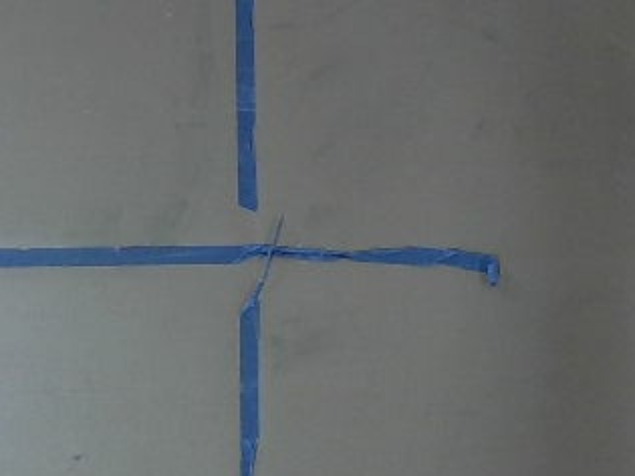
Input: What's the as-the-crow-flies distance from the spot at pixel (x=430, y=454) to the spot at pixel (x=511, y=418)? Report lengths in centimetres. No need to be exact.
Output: About 5 centimetres.
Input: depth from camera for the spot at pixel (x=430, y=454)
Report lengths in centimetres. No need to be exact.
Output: Its depth is about 52 centimetres.
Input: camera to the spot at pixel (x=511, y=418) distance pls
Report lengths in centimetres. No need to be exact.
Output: I'd say 53 centimetres.
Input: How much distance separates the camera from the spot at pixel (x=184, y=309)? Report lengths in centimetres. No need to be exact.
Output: About 50 centimetres from the camera.
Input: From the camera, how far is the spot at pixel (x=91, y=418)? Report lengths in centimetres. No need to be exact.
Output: I'd say 51 centimetres.
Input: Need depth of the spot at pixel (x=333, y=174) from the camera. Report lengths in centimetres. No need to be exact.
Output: Close to 50 centimetres.
